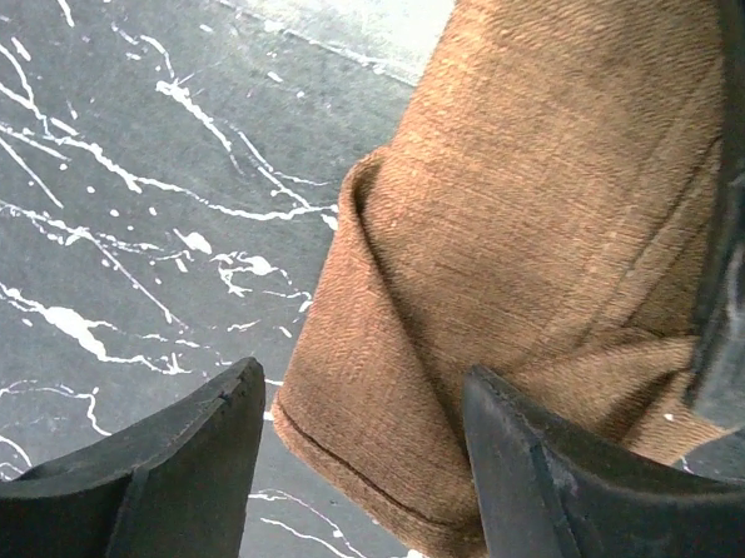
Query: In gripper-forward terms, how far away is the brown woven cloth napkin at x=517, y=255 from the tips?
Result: 1.4 centimeters
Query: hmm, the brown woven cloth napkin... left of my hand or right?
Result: right
